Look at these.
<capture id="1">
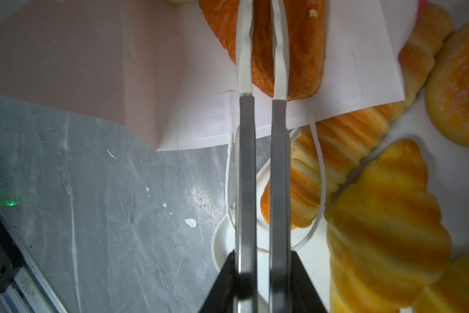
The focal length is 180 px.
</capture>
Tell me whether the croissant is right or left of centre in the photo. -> right
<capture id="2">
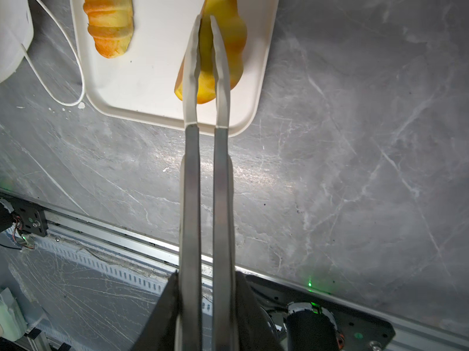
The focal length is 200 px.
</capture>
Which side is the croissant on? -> left
